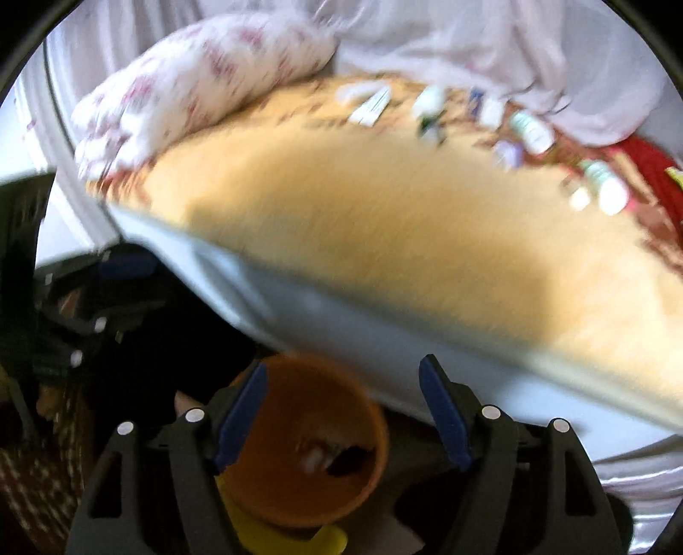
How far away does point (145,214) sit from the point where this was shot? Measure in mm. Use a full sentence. Relative to the camera, point (145,214) sits at a depth of 270 mm.
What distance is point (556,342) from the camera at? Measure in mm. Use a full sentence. The estimated depth of point (556,342) from the camera is 113 mm.
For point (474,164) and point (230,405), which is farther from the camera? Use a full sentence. When point (474,164) and point (230,405) are compared by camera distance, the farther is point (474,164).
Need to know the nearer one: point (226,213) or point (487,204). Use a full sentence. Between point (226,213) and point (487,204), the lens is nearest to point (487,204).
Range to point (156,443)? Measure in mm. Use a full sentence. Point (156,443) is at a depth of 58 mm.
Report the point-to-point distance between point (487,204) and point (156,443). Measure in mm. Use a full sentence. The distance of point (487,204) from point (156,443) is about 198 mm.
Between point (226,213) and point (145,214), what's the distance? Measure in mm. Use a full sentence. A string stretched from point (226,213) to point (145,214) would measure 189 mm.
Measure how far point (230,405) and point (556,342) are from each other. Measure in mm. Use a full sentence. The 3D distance between point (230,405) and point (556,342) comes to 165 mm.
